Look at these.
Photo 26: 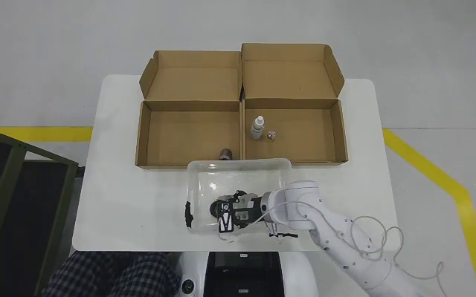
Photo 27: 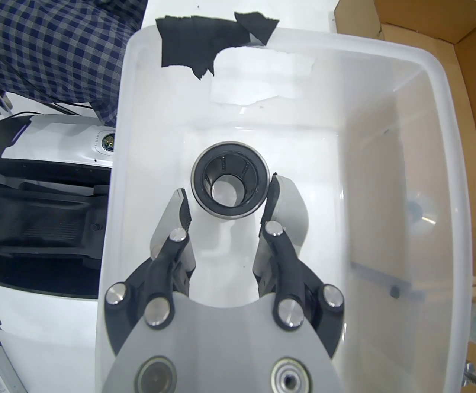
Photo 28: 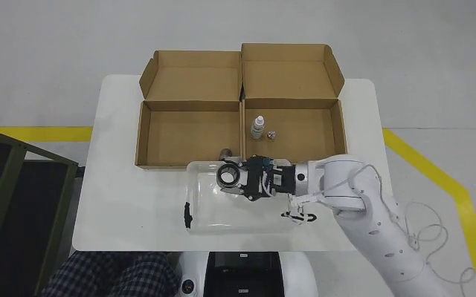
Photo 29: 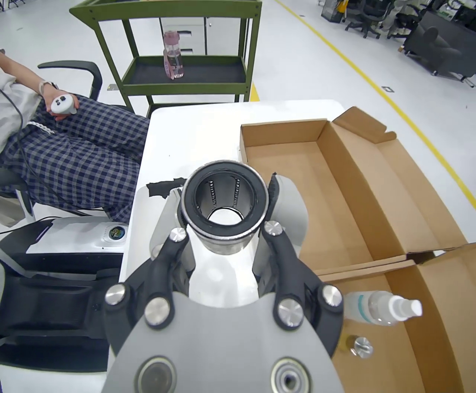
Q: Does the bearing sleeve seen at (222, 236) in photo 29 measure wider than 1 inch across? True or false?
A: true
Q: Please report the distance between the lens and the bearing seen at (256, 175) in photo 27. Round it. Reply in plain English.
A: It's about 4 inches away.
